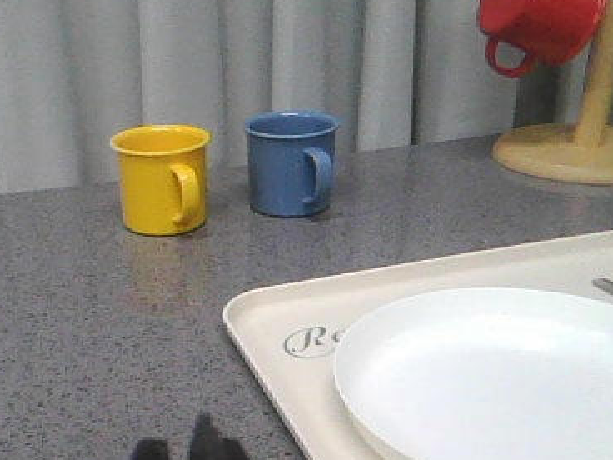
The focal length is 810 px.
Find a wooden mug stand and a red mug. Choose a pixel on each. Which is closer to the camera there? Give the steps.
Wooden mug stand: at (593, 152), depth ≈ 72.5 cm
Red mug: at (542, 5), depth ≈ 63.7 cm
Depths: 63.7 < 72.5
Answer: red mug
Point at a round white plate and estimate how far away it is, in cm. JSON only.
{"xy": [533, 405], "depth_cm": 40.1}
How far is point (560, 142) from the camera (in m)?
0.756
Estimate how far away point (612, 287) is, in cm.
51.6
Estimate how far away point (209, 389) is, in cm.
43.4
